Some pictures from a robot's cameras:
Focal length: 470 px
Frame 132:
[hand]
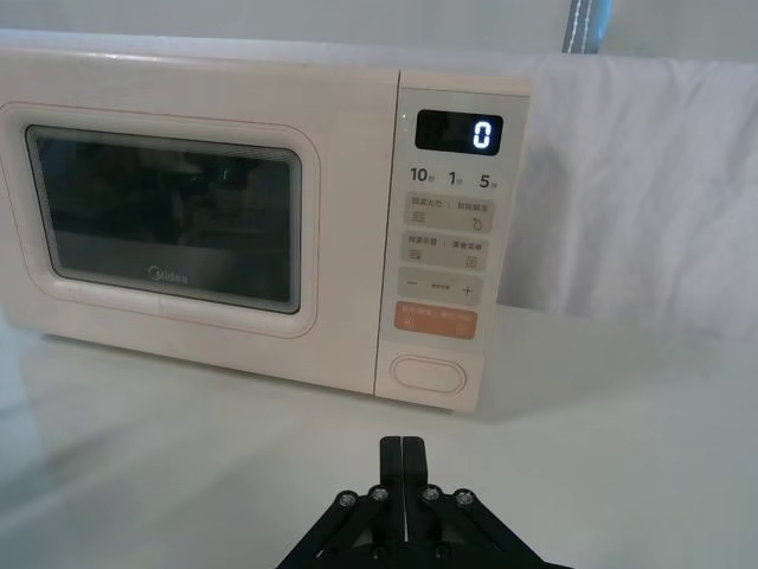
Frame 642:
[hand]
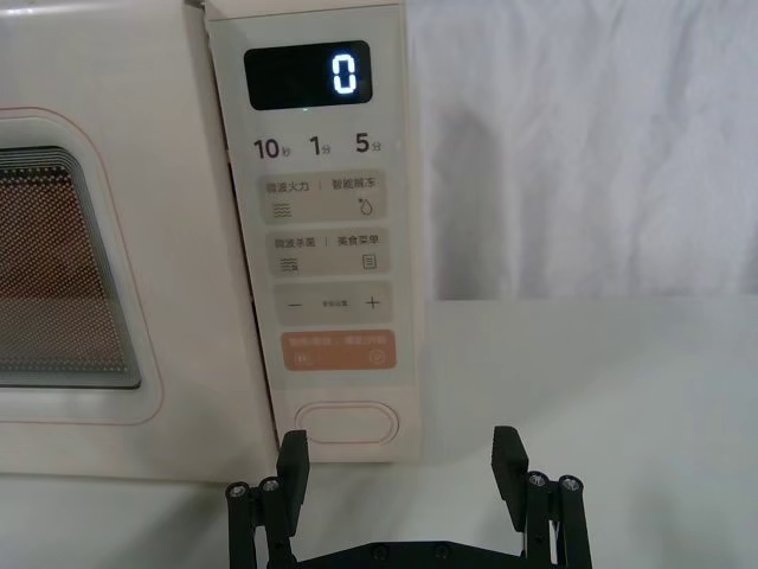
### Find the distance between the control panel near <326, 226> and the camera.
about 217 mm

